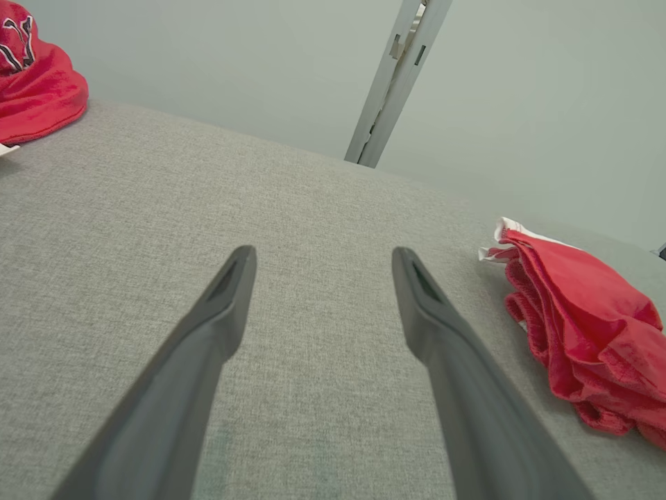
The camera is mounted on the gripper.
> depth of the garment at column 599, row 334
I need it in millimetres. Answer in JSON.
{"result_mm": 209}
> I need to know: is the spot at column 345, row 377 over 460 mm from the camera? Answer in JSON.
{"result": false}
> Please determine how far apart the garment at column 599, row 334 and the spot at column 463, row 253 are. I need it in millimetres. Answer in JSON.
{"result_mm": 133}
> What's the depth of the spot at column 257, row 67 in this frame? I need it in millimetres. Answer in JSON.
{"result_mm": 597}
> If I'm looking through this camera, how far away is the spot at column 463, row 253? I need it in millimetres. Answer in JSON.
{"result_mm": 327}
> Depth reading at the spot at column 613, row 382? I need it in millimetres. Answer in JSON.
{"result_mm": 206}
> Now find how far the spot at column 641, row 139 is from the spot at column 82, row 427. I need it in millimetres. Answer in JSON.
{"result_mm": 1084}
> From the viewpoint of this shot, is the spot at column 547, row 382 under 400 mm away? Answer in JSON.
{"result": true}
